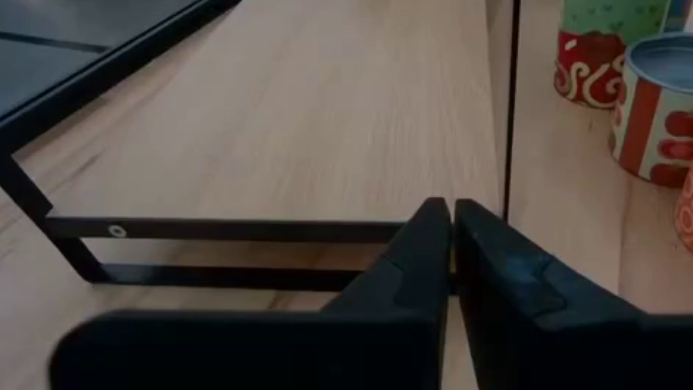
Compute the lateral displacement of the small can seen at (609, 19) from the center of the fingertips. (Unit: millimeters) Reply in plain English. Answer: The off-center distance of the small can seen at (609, 19) from the gripper centerline is 98 millimeters to the right.
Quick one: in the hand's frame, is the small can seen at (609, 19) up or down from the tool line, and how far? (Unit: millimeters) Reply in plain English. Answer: The TCP, moving up or down in the gripper frame to center on the small can seen at (609, 19), needs to go 29 millimeters up.
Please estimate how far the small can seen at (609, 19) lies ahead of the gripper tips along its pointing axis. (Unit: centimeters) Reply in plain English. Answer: Moving straight along its axis, the tool tip reaches the level of the small can seen at (609, 19) after 17.6 centimeters.
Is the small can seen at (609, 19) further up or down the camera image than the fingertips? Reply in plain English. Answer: In the camera image, the small can seen at (609, 19) appears further up.
